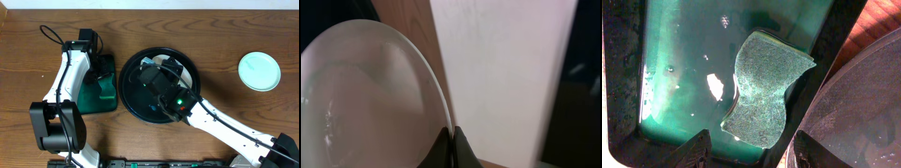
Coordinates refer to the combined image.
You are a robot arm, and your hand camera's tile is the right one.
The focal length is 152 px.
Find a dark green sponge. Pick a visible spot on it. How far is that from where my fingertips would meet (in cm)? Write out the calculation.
Where the fingertips would meet: at (751, 137), depth ≈ 9.5 cm
Dark green sponge: at (765, 89), depth ≈ 15.2 cm
Forward = object depth − fingertip depth = 15.2 − 9.5 = 5.7 cm
Right of the fingertips ≈ 1.3 cm
Down from the fingertips ≈ -2.9 cm
Total distance = √(forward² + right² + down²) = √(5.7² + 1.3² + (-2.9)²) = 6.5 cm
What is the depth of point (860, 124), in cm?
20.1
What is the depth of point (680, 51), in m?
0.16
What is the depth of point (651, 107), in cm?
18.8
